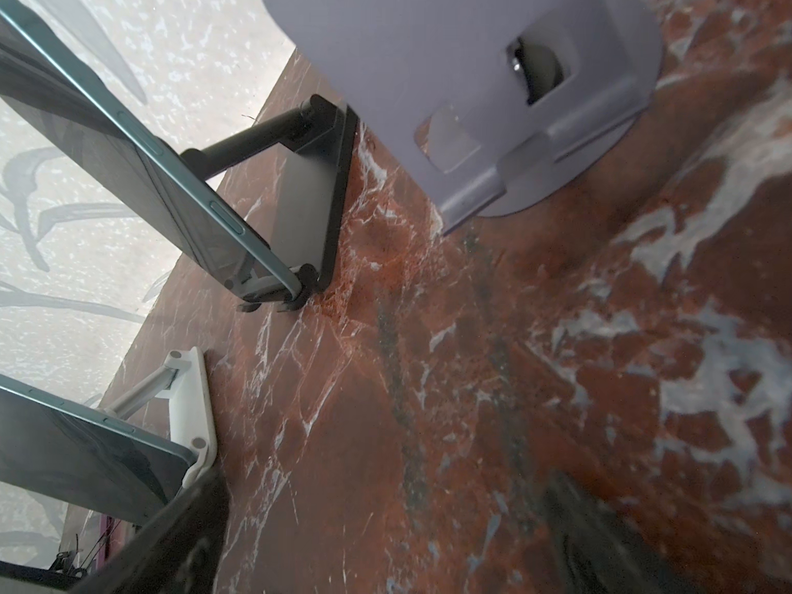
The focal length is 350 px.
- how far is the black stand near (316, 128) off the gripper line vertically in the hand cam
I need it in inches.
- In the tool frame, the up-or-down offset from the tool line to the black stand near (316, 128) is 2.8 inches up.
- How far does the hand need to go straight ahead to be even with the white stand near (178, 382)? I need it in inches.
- For the fingertips to be even with the white stand near (178, 382), the arm must advance 7.2 inches.
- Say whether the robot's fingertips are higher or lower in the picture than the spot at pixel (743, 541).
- In the picture, the robot's fingertips appear higher than the spot at pixel (743, 541).
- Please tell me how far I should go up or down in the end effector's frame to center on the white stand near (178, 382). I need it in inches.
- In the gripper's own frame, the vertical correction needed to align with the white stand near (178, 382) is 4.9 inches down.
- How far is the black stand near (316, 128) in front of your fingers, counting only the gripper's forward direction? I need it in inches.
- Along the gripper's pointing direction, the black stand near (316, 128) lies ahead of the fingertips by 7.1 inches.
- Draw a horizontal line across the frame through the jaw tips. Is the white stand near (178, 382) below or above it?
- The white stand near (178, 382) appears above the jaw tips in the frame.
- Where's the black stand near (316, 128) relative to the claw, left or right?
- To reach the black stand near (316, 128), the hand has to go left.
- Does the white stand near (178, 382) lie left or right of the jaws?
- To grasp the white stand near (178, 382), the jaws have to slide left.
